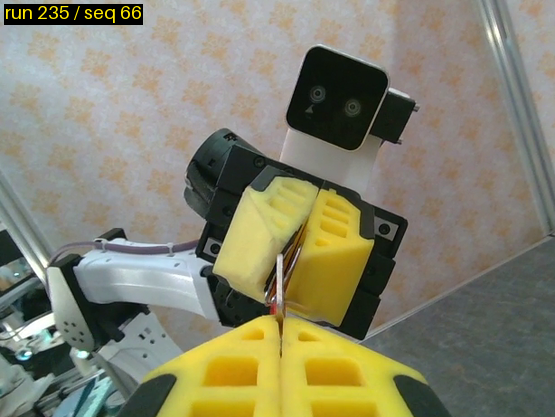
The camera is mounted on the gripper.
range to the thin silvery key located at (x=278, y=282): 0.099 meters.
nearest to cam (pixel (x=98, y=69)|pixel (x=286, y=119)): Pixel (x=286, y=119).
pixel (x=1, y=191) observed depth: 0.666 meters.
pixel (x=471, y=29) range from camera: 0.720 meters.
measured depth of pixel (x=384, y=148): 0.746 meters.
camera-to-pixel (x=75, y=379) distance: 1.128 meters.
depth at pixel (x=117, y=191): 0.698 meters.
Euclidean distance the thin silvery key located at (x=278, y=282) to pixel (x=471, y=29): 0.840 meters.
